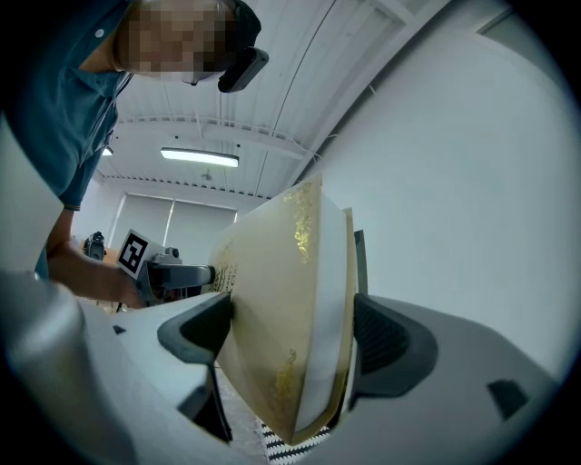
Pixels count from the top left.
Q1. Compute the depth of point (347, 126) in camera coordinates. Answer in m. Answer in JSON.
A1. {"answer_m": 1.22}

Q2. From this vantage point, how far off is point (402, 131) (m)? Answer in JSON.
A2. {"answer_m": 0.64}

Q3. What's the distance from my viewpoint to point (226, 127) (m)? Answer in JSON.
A3. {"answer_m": 1.46}

Q4. What depth does the camera see point (211, 230) at (m)? Answer in JSON.
A4. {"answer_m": 3.14}

Q5. Which object lies further away from the lens, point (397, 237) or point (369, 157)? Answer in JSON.
A5. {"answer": "point (369, 157)"}

Q6. How far does point (335, 196) lie from the point of view of this shot (m)? Answer in JSON.
A6. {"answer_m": 1.35}

